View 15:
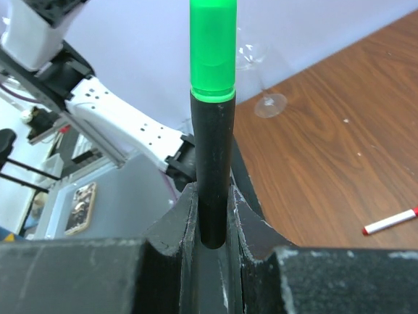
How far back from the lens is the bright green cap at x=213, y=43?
roughly 8.7 cm

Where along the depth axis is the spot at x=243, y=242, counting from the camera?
roughly 7.7 cm

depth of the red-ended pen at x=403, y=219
roughly 38.3 cm

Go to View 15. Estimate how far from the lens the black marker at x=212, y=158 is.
roughly 10.9 cm

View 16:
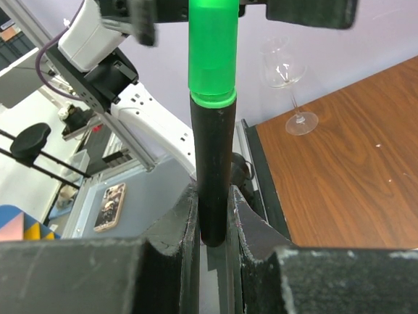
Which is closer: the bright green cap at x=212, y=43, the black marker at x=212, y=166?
the bright green cap

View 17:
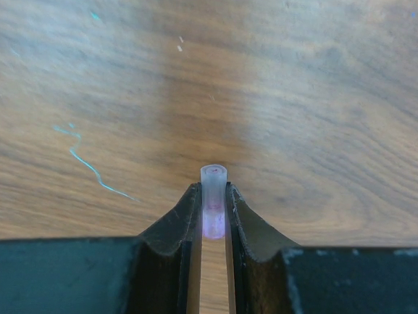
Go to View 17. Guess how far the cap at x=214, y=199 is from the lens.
roughly 14.8 cm

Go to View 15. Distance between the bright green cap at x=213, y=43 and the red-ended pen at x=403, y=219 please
roughly 41.7 cm

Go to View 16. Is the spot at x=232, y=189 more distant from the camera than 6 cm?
yep

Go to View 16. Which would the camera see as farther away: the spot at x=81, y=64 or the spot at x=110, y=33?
the spot at x=81, y=64

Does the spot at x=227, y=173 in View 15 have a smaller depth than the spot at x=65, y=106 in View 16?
yep

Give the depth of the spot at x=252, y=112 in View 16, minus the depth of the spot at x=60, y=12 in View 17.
67.7 cm

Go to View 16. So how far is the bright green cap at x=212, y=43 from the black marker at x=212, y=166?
roughly 4.5 cm

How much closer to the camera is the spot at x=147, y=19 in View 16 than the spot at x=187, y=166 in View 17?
7.9 cm

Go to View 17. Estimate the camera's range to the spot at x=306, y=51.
roughly 12.4 cm

